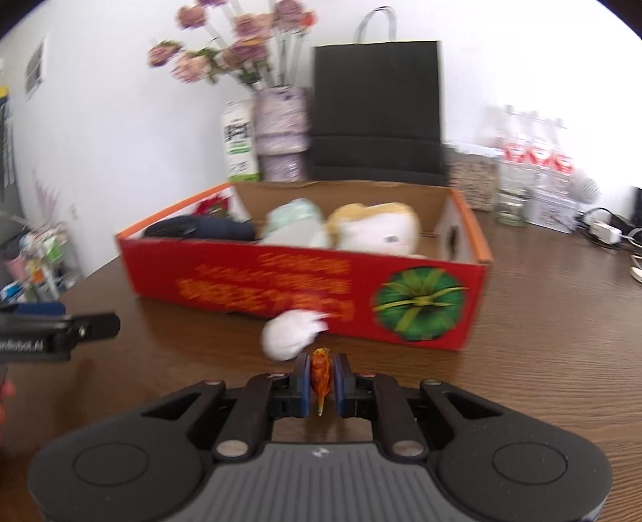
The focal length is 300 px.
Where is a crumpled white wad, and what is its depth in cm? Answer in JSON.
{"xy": [287, 335], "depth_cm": 19.7}
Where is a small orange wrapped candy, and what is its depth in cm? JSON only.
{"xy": [320, 372], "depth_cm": 12.3}
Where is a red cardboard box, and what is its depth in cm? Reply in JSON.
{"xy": [257, 281], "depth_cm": 21.6}
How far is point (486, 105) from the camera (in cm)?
47.7
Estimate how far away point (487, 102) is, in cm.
47.3
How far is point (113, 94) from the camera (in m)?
0.73
